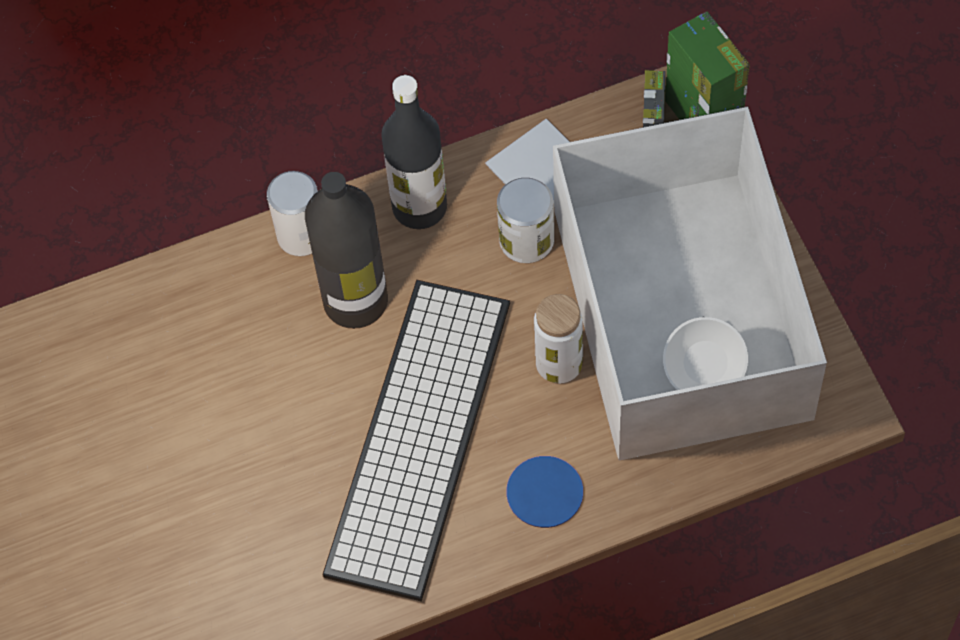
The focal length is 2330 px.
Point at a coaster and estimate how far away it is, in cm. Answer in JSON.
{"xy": [544, 491], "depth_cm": 298.6}
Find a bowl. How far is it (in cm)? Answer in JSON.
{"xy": [704, 353], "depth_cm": 302.0}
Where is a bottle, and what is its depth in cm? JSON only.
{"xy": [346, 253], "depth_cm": 292.2}
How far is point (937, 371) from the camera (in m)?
3.96
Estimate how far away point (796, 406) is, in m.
2.97
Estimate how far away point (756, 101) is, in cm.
422.3
